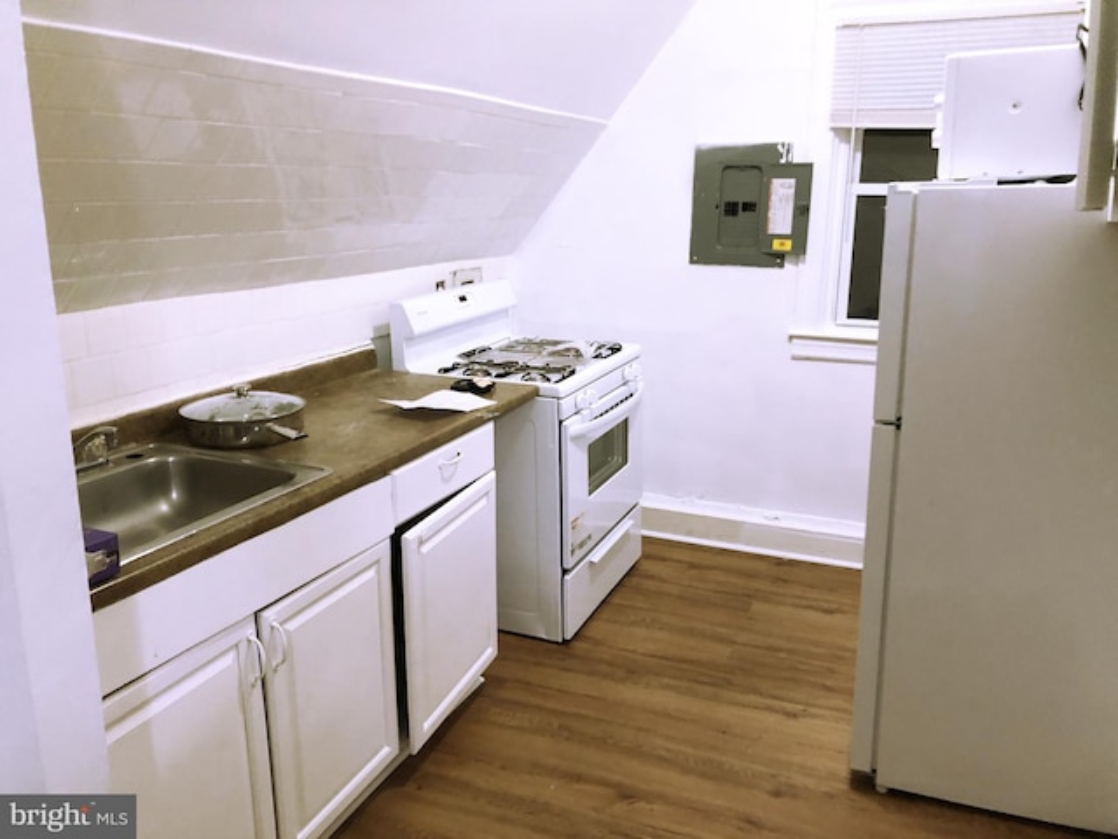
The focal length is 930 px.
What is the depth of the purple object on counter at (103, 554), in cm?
145.5
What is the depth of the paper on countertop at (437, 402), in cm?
263.1
